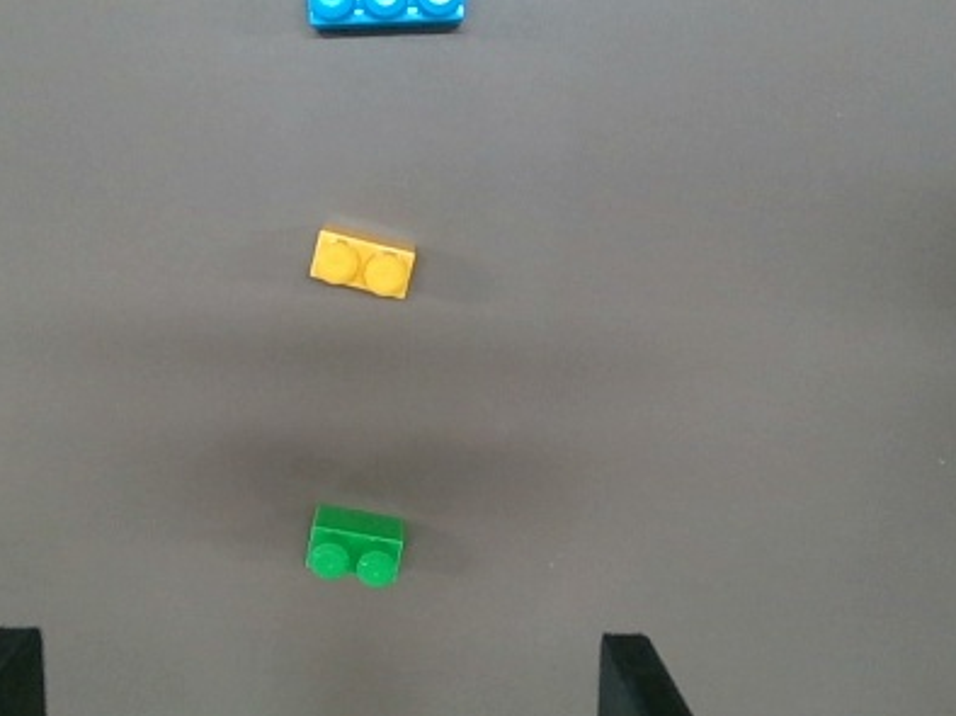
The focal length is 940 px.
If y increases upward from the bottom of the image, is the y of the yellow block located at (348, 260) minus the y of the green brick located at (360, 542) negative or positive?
positive
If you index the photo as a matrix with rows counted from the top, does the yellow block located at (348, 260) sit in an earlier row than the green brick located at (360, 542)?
yes
